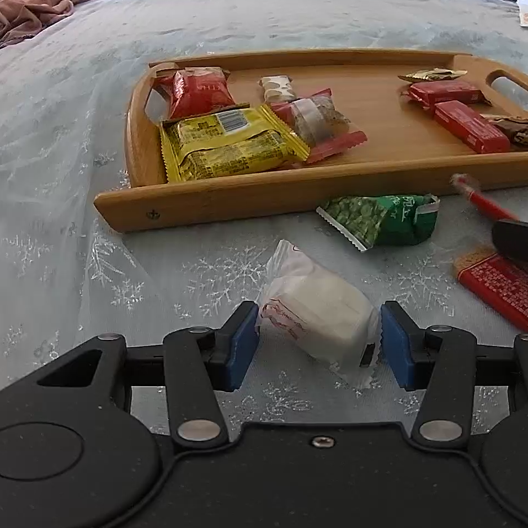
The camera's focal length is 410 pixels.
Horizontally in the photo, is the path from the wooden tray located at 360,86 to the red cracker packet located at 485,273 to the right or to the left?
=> right
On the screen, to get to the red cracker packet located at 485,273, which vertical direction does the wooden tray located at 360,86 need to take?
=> down
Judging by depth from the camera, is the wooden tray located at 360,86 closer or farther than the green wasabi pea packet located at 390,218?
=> farther
